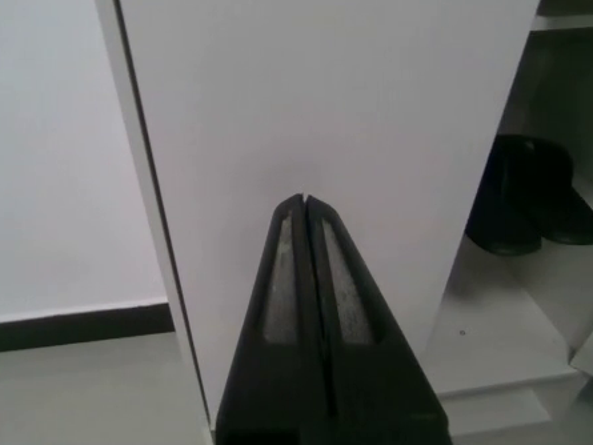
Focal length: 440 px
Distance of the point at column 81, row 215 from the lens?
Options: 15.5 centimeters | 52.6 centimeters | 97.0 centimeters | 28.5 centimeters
52.6 centimeters
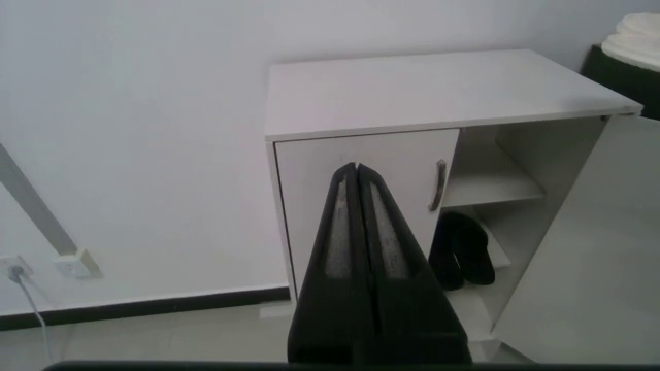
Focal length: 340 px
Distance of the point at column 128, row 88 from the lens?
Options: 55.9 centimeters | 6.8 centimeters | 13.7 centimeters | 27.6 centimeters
55.9 centimeters
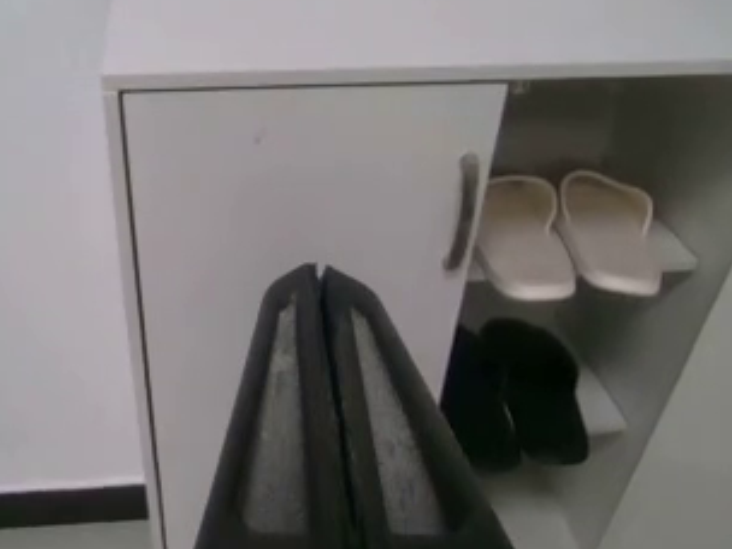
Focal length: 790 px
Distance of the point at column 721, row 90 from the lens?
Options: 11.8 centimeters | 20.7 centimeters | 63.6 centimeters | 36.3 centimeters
63.6 centimeters
